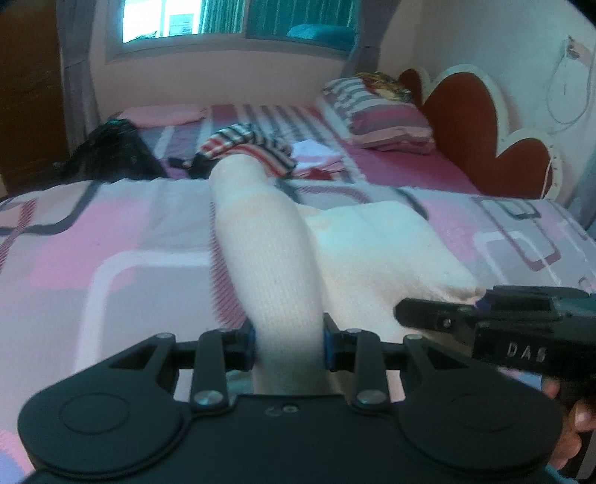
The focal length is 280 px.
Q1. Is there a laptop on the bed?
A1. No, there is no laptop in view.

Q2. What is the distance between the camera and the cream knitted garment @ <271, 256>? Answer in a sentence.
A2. It's roughly 5.6 inches from the lens.

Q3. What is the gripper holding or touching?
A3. The gripper is holding a cream-coloured piece of soft fabric between its jaws.

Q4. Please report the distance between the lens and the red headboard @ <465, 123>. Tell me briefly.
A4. Maybe 48.2 inches.

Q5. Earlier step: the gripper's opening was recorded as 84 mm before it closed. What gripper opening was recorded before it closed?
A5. The recorded gripper opening was 84 mm.

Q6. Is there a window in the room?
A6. Yes, there is.

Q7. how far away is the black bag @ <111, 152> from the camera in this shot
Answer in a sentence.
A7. Its depth is about 24.3 inches.

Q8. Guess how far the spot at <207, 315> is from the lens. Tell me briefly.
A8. Maybe 10.0 inches.

